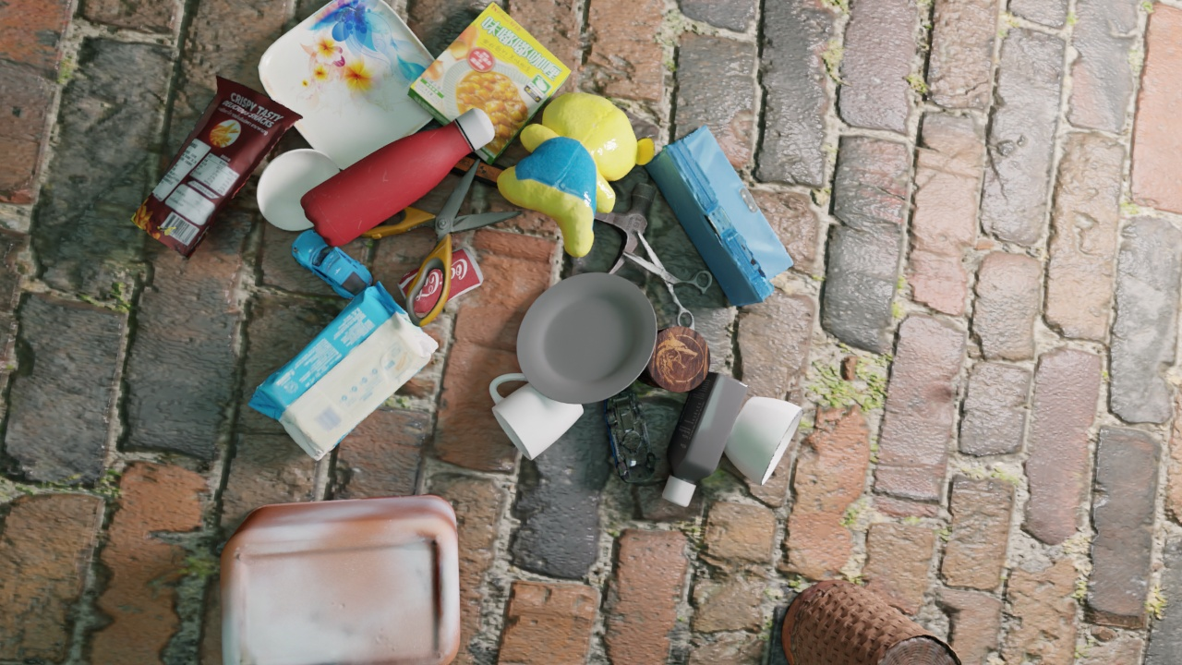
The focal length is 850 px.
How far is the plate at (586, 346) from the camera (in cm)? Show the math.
Opposite edges: (516, 338), (656, 338)
Real size ≈ 17.1 cm
Size in the image = 656 - 516 = 140 px
Distance = focal length * real size / size in the image = 850 * 17.1 / 140 = 103.8 cm
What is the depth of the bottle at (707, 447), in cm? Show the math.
Opposite edges: (726, 375), (673, 502)
Real size ≈ 17.8 cm
Size in the image = sqrt((726 - 673)^2 + (502 - 375)^2) = 138 px
Distance = focal length * real size / size in the image = 850 * 17.8 / 138 = 109.6 cm
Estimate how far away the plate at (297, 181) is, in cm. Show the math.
Opposite edges: (312, 149), (274, 226)
Real size ≈ 10.2 cm
Size in the image = sqrt((312 - 274)^2 + (226 - 149)^2) = 86 px
Distance = focal length * real size / size in the image = 850 * 10.2 / 86 = 100.8 cm
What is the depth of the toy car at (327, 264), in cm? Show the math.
Opposite edges: (297, 237), (364, 289)
Real size ≈ 10.4 cm
Size in the image = sqrt((364 - 297)^2 + (289 - 237)^2) = 85 px
Distance = focal length * real size / size in the image = 850 * 10.4 / 85 = 104.0 cm
